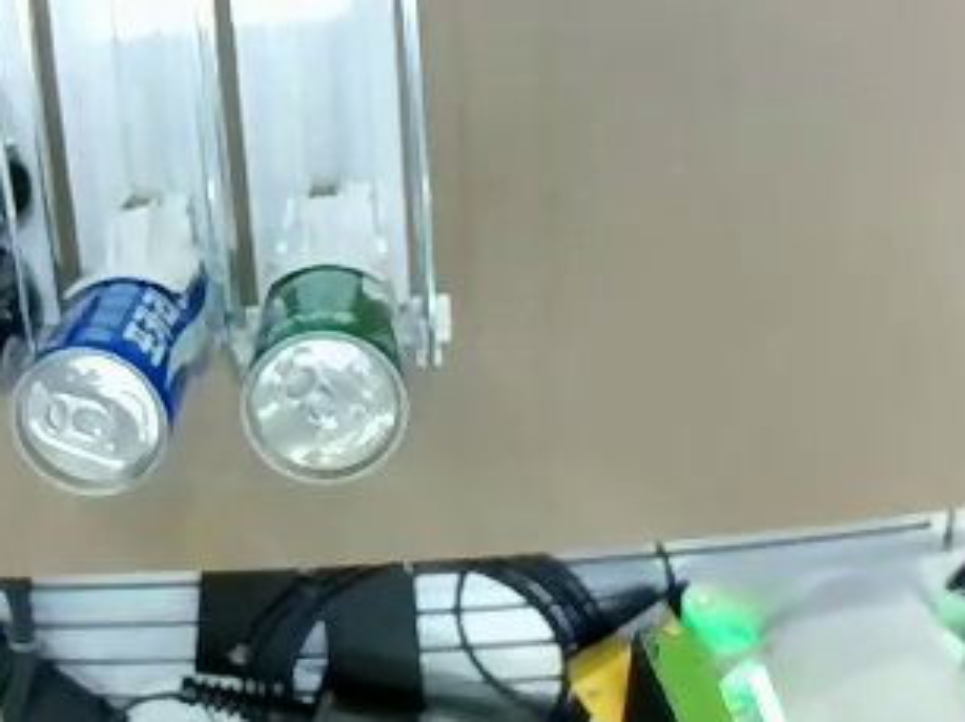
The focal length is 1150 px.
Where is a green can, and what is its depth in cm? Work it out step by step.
Pixel: (326, 386)
Edges: (247, 373), (402, 373)
Span in the image = 402 − 247 = 155 px
Physical span ≈ 4.8 cm
Distance from the camera = focal length × physical span / span in the image = 1150 × 4.8 / 155 = 35.6 cm
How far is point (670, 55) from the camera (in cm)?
45.8
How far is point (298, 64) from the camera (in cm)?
45.7
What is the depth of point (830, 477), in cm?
51.9
